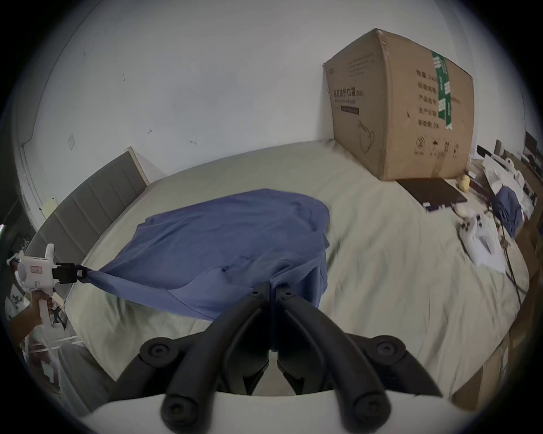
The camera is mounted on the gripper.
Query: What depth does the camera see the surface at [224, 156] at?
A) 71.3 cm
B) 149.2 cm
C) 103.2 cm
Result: C) 103.2 cm
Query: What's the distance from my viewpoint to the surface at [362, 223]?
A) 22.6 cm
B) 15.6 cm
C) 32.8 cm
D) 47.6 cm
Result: C) 32.8 cm
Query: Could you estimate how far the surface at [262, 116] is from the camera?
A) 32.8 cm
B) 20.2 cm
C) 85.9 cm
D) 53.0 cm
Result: C) 85.9 cm
